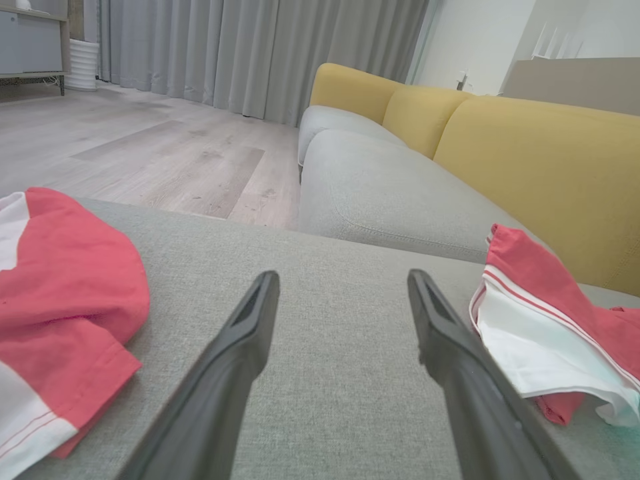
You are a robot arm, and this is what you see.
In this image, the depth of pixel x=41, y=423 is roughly 14.1 cm.
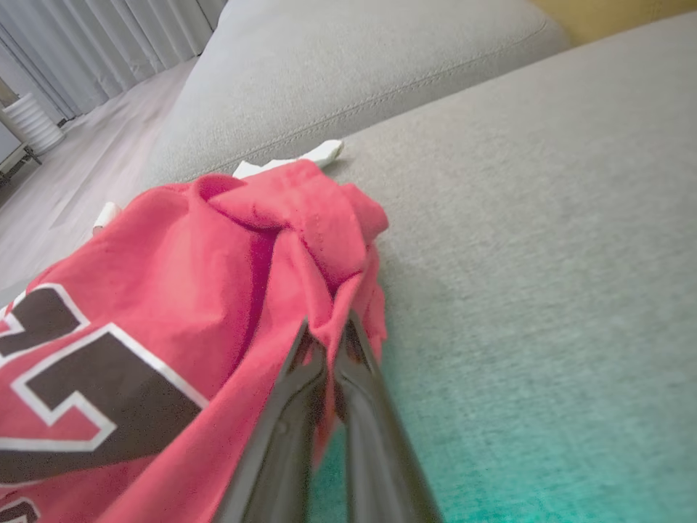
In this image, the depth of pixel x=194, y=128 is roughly 45.4 cm.
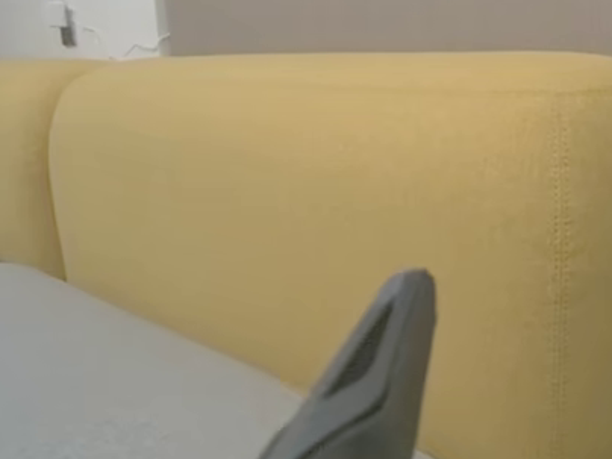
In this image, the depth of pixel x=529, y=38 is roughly 92.0 cm.
